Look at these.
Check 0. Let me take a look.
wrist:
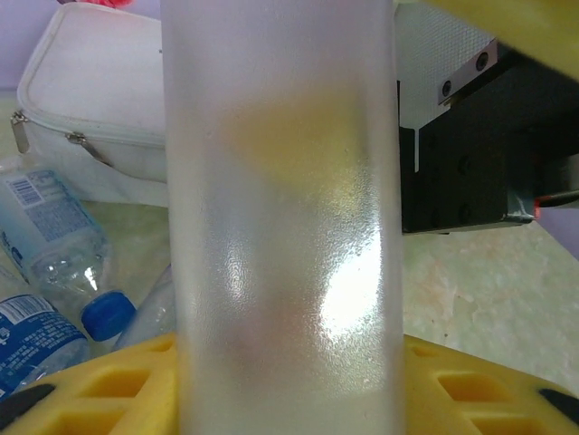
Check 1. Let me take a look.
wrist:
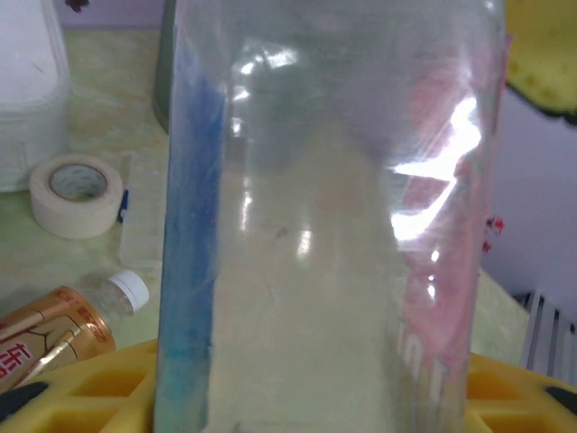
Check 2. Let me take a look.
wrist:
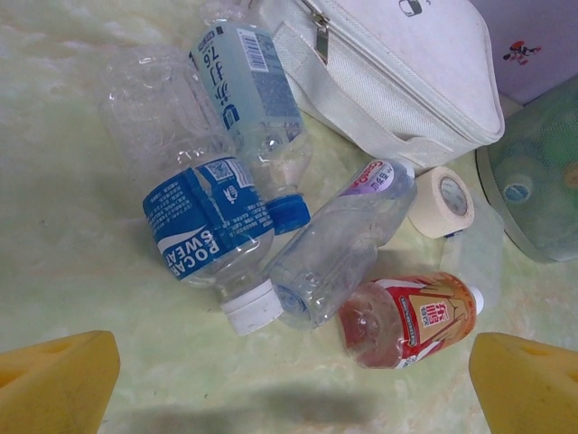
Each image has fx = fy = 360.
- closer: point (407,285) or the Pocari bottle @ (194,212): the Pocari bottle @ (194,212)
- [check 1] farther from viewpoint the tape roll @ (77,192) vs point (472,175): the tape roll @ (77,192)
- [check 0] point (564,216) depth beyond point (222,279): 0.523 meters
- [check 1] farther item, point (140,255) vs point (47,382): point (140,255)
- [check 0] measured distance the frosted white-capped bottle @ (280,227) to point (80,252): 0.223 meters
